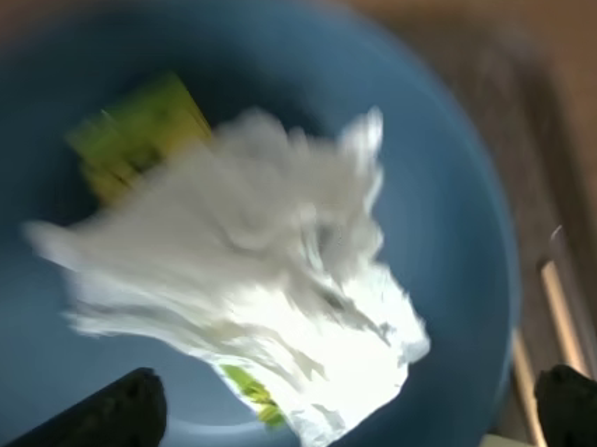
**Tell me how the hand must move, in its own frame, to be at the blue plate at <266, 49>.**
29 millimeters left / 59 millimeters up / 104 millimeters forward

